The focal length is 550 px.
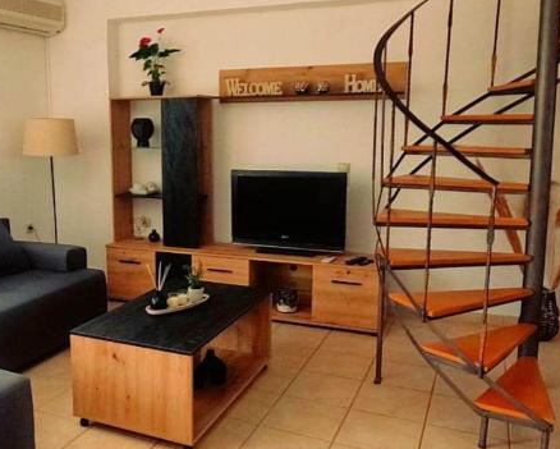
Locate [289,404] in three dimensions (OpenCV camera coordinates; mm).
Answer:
(17, 885, 2876)

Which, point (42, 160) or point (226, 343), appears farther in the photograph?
point (42, 160)

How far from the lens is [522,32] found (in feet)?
12.0

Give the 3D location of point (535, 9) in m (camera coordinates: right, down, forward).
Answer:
(1.54, -1.36, 3.62)

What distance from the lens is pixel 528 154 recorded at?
307 centimetres

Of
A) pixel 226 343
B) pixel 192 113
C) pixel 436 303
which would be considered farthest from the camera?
pixel 192 113

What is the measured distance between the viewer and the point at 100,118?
4.33 metres

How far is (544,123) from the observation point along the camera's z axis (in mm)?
3022

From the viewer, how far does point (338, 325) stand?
3833 mm

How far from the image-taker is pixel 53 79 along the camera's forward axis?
4355 millimetres

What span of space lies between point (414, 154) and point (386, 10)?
1.25 m

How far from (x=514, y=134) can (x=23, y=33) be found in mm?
3716

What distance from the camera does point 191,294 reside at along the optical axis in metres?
2.77

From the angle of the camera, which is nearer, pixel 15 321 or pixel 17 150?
pixel 15 321

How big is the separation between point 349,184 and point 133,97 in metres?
1.75

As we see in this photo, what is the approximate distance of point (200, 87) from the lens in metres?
4.21

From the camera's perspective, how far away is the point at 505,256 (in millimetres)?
2911

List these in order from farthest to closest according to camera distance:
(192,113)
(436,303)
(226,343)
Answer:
(192,113), (226,343), (436,303)

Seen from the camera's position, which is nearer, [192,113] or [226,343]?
[226,343]

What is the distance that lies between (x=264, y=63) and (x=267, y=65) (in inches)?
1.4

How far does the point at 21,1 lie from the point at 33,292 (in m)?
2.21

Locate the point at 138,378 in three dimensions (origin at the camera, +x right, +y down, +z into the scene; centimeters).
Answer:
(-63, 66, 236)

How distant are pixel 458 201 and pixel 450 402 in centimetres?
147
